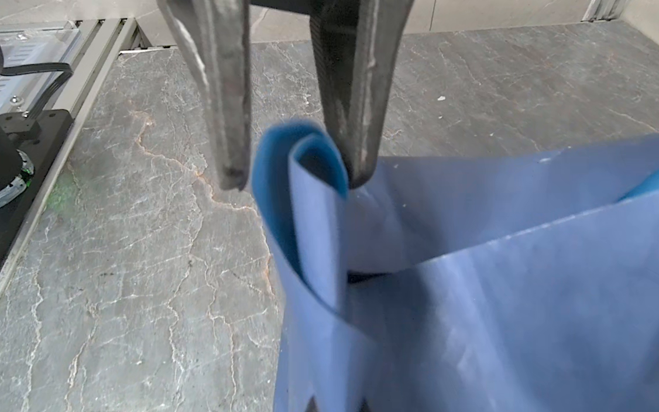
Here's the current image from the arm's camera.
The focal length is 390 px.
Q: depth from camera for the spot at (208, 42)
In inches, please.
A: 3.1 inches
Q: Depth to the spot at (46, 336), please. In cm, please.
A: 26.1 centimeters
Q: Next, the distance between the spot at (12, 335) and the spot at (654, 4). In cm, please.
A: 80.5 centimeters
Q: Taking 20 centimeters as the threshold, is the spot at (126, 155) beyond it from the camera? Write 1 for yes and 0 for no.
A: 1
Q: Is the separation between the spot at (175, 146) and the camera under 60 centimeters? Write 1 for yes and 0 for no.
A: 1
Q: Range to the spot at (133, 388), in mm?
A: 240 millimeters
